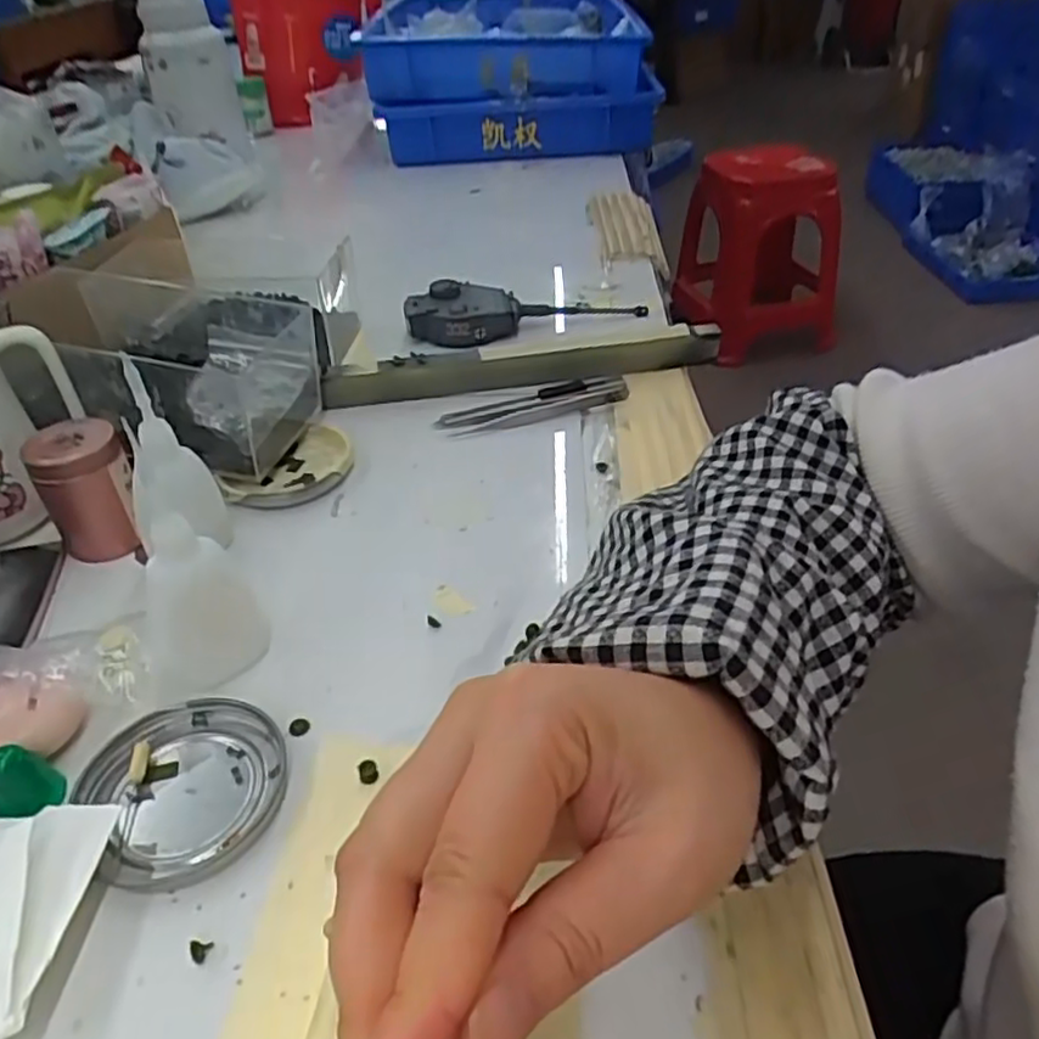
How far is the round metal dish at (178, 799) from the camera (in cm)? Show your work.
Opposite edges: (70, 794), (285, 794)
Actual size across the view ≈ 8.4 cm
Size in pixels = 285 − 70 = 215 px
Focal length ≈ 800 px
Depth = focal length × actual size ÷ size in pixels = 800 × 8.4 ÷ 215 = 31.3 cm
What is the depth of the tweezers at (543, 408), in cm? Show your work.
Opposite edges: (436, 429), (626, 383)
Actual size across the view ≈ 13.1 cm
Size in pixels = √((626 − 436)² + (429 − 383)²) = 195 px
Depth = focal length × actual size ÷ size in pixels = 800 × 13.1 ÷ 195 = 53.7 cm
